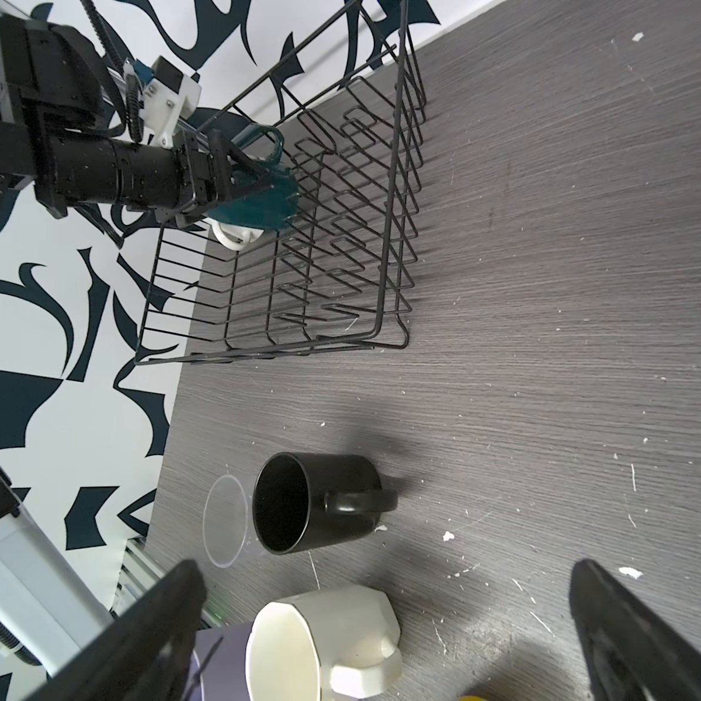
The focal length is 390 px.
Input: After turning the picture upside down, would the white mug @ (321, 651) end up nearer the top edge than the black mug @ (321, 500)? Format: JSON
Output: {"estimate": "yes"}
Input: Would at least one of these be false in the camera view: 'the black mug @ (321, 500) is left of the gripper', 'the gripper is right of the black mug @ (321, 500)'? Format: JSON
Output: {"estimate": "no"}
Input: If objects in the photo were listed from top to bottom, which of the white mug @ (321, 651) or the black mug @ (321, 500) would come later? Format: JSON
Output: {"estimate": "the white mug"}
